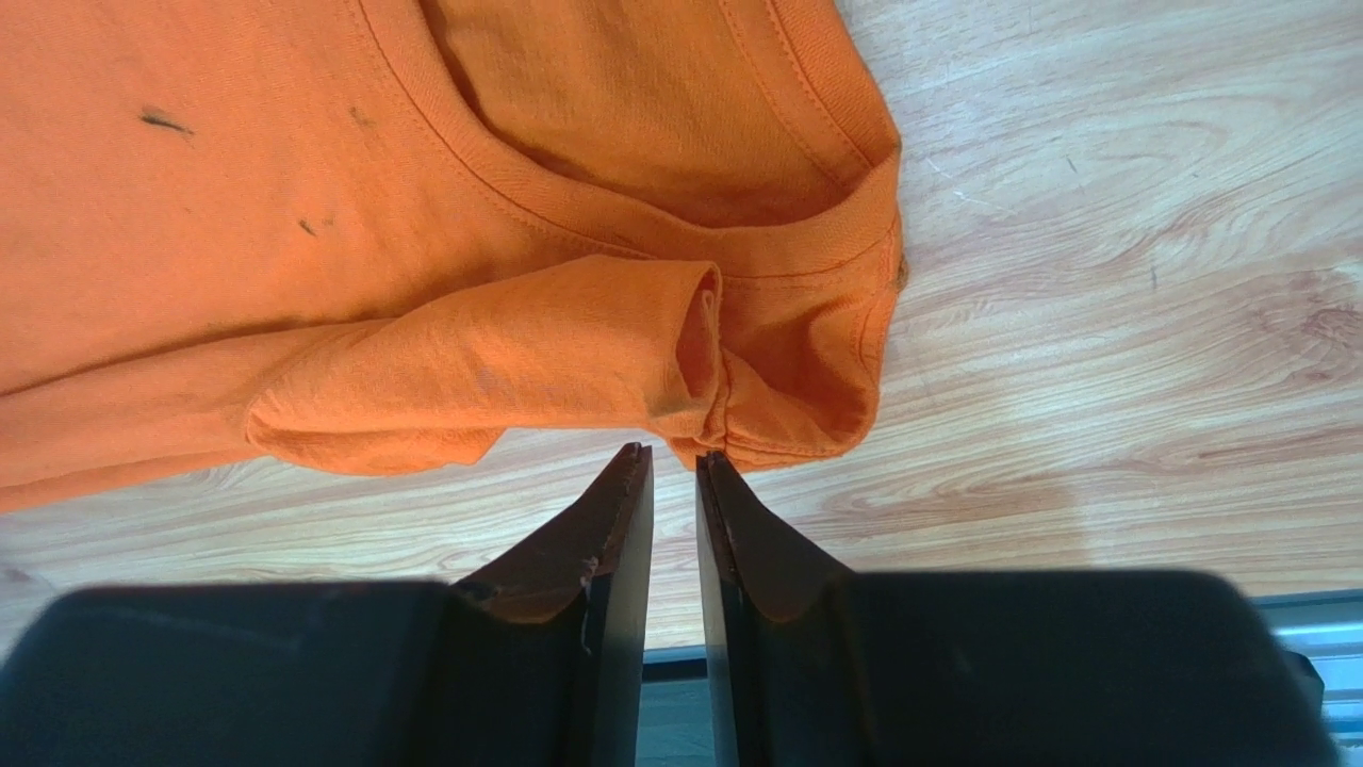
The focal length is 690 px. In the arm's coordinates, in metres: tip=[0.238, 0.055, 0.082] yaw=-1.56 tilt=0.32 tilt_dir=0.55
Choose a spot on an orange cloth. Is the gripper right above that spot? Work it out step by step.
Orange cloth: pixel (399, 225)
Spot straight below the gripper: (683, 409)
Gap right in the image ≈ -0.093 m
Gap up in the image ≈ 0.022 m
Image right, in the arm's axes = (cos(yaw), sin(yaw)) = (cos(-1.56), sin(-1.56)) = (0.011, -1.000)
Image up, in the arm's axes = (-sin(yaw), cos(yaw)) = (1.000, 0.011)
Move = gap right × image right + gap up × image up = -0.093 × (0.011, -1.000) + 0.022 × (1.000, 0.011) = (0.021, 0.093) m
Goal = tip + move = (0.238, 0.055) + (0.021, 0.093) = (0.259, 0.148) m
Length of the move = √(0.021² + 0.093²) = 0.095 m
Lined up (within 0.02 m)? 0.095 ≥ 0.02, so no
